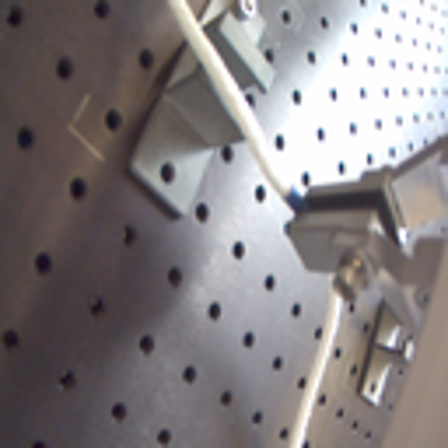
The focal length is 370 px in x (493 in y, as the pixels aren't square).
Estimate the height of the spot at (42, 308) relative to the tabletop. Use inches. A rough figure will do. 0 inches
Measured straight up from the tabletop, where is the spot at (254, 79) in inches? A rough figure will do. 1 inch
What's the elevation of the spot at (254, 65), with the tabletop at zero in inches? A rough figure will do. 1 inch
